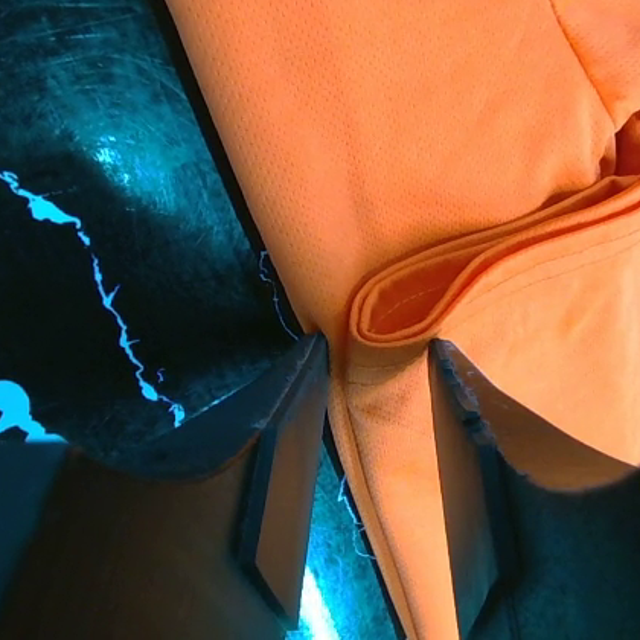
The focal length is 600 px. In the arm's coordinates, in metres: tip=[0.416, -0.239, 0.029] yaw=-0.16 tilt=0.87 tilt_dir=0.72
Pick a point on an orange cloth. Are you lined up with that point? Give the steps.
Orange cloth: at (492, 118)
Where the gripper would land if it went straight down: (377, 356)
Offset right in the image: about 0.039 m
Offset up in the image: about 0.059 m
Image right, in the arm's axes = (cos(yaw), sin(yaw)) = (cos(-0.16), sin(-0.16)) = (0.987, -0.159)
Image up, in the arm's axes = (-sin(yaw), cos(yaw)) = (0.159, 0.987)
Move = offset right * image right + offset up * image up = 0.039 * (0.987, -0.159) + 0.059 * (0.159, 0.987) = (0.048, 0.052) m
Target = tip + move = (0.416, -0.239) + (0.048, 0.052) = (0.464, -0.187) m
Distance to move = sqrt(0.048^2 + 0.052^2) = 0.071 m
Lined up (within 0.02 m)? 0.071 >= 0.02, so no
